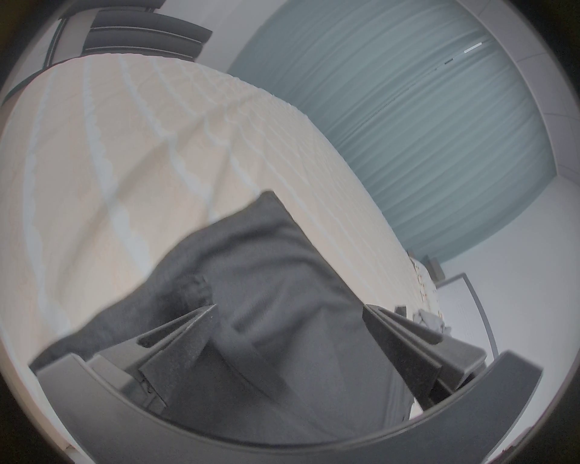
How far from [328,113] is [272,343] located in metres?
1.636

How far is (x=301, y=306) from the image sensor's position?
15.0cm

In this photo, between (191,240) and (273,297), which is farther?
(273,297)

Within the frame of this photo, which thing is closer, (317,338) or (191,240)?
(191,240)

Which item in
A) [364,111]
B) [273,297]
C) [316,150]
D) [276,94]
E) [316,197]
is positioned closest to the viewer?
[273,297]

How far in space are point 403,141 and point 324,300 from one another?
60.74 inches

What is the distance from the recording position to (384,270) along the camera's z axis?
436 mm

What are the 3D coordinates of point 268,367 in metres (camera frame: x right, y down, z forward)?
(-0.016, 0.103, 0.095)

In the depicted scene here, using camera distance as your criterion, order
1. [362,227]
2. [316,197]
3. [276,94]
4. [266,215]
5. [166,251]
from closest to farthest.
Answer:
[166,251] < [266,215] < [316,197] < [362,227] < [276,94]

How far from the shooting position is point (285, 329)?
4.90 inches

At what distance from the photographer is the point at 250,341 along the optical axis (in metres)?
0.099

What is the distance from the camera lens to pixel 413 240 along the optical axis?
1.415 metres

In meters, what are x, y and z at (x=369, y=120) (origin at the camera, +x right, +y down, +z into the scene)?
(0.699, -0.970, 1.082)

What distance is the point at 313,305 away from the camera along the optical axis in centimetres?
16.1

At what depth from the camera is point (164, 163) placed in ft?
0.398

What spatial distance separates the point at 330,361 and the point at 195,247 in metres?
0.174

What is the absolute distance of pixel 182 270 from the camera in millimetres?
94

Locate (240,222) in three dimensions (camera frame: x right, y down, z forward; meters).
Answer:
(-0.047, -0.009, 0.147)

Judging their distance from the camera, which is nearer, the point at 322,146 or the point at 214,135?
the point at 214,135

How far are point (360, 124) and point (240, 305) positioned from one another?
157.7 cm

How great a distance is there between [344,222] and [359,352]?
10.78 inches

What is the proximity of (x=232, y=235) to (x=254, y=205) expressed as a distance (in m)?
0.050

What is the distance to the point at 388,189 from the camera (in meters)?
1.299
